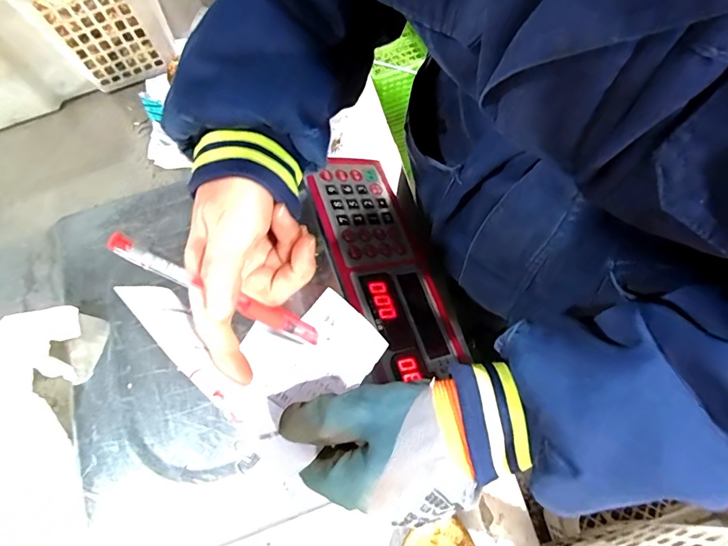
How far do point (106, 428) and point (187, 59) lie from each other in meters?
0.264

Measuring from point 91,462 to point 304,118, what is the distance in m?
0.282

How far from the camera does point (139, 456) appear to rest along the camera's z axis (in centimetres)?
32.8

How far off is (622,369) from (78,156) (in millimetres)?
609

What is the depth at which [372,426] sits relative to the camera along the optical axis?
246 millimetres

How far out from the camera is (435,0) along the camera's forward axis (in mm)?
180

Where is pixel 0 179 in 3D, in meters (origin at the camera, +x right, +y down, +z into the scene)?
(-0.434, -0.112, 0.546)

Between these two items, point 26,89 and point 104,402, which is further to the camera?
point 26,89

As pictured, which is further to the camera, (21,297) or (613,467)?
(21,297)

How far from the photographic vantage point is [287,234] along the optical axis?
0.929 ft

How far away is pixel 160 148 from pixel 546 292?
1.527 ft

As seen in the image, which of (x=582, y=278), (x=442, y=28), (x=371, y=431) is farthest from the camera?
(x=582, y=278)

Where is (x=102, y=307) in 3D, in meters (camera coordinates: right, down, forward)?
(-0.212, 0.028, 0.369)

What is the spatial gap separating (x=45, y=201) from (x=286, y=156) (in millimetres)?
401

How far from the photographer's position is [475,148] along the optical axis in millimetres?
330

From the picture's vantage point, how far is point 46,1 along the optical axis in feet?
1.467

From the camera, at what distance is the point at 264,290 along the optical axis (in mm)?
284

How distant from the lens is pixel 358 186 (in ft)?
1.482

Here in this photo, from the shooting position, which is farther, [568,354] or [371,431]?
[371,431]

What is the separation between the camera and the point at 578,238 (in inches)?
11.80

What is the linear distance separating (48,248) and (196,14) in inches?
14.77

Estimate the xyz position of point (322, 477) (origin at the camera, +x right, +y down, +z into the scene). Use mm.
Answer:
(-22, 115, 251)

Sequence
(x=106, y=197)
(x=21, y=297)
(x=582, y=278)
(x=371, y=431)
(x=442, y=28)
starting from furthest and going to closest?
(x=106, y=197) → (x=21, y=297) → (x=582, y=278) → (x=371, y=431) → (x=442, y=28)
